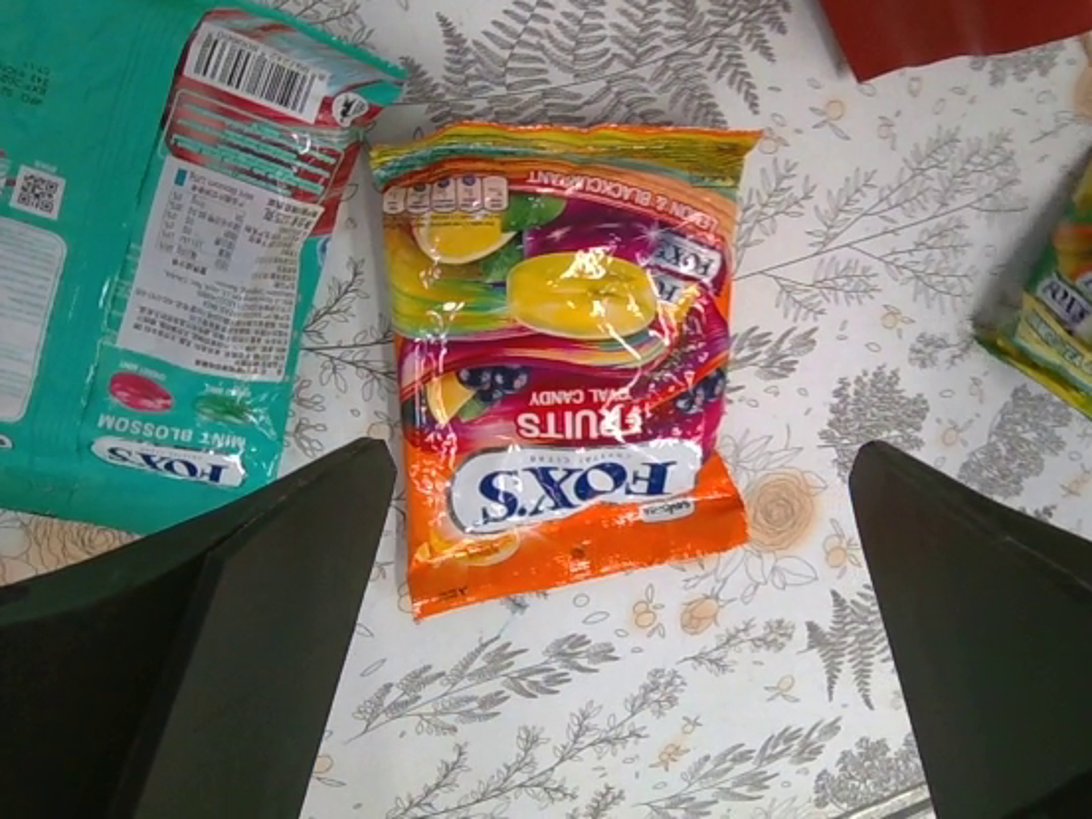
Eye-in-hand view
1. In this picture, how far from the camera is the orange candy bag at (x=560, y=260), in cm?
26.4 centimeters
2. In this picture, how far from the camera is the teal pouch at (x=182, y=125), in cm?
21.9 centimeters
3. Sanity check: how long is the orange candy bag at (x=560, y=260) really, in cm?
17.2 centimeters
